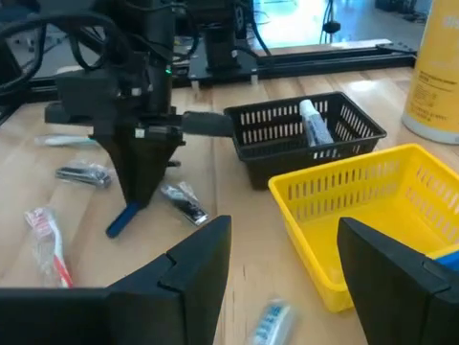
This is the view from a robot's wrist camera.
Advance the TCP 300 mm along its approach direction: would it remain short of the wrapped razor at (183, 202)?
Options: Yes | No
No

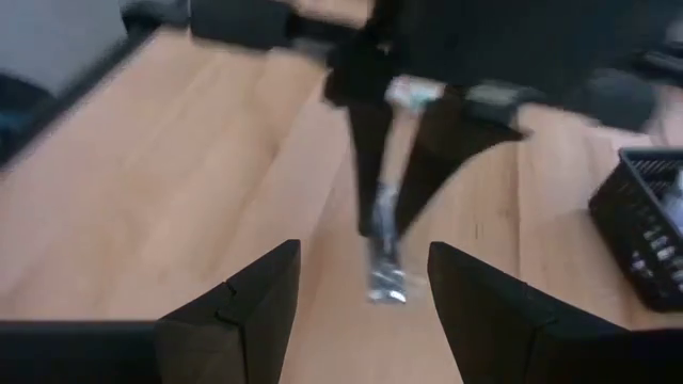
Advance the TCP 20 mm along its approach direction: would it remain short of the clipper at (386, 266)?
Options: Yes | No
Yes

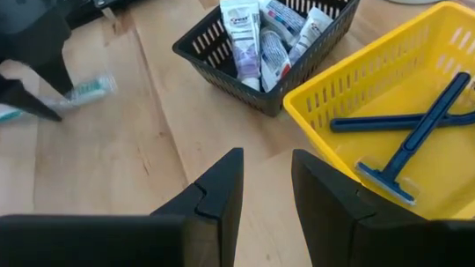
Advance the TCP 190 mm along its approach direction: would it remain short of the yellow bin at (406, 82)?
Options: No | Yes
No

